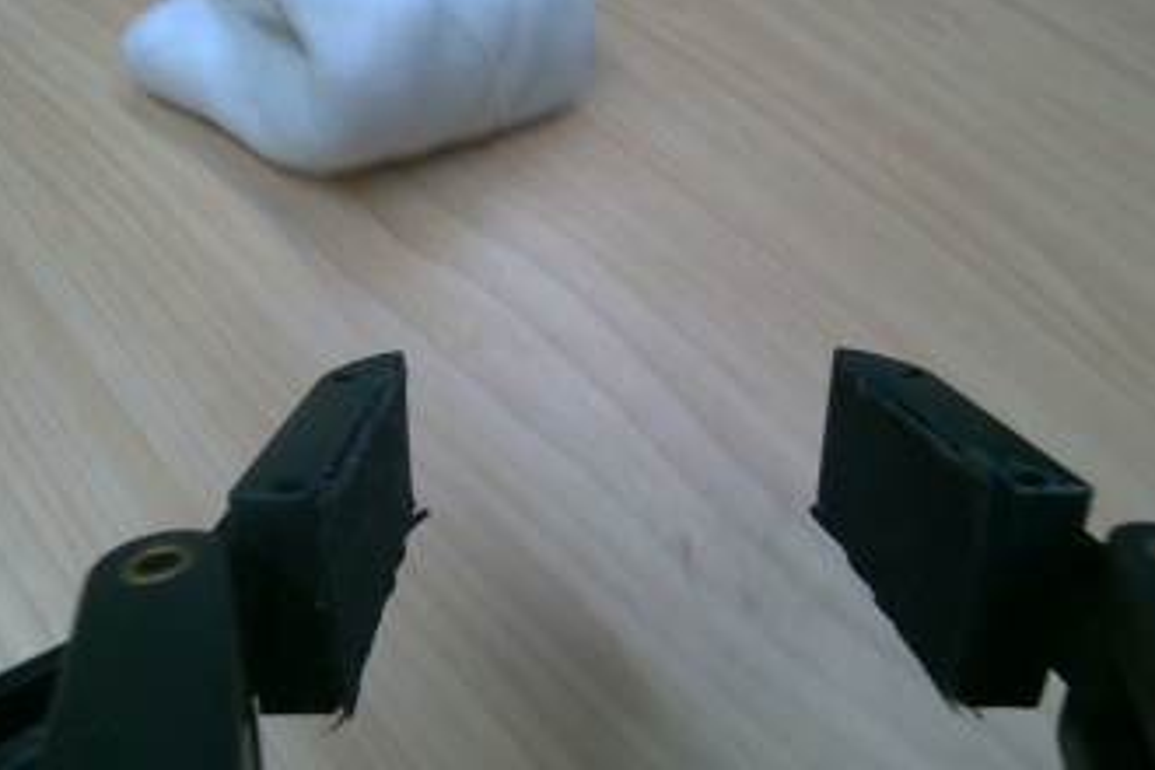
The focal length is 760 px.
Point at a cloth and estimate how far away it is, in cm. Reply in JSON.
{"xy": [365, 43], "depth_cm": 16.7}
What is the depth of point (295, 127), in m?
0.173
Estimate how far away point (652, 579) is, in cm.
14.8
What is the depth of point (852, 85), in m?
0.230
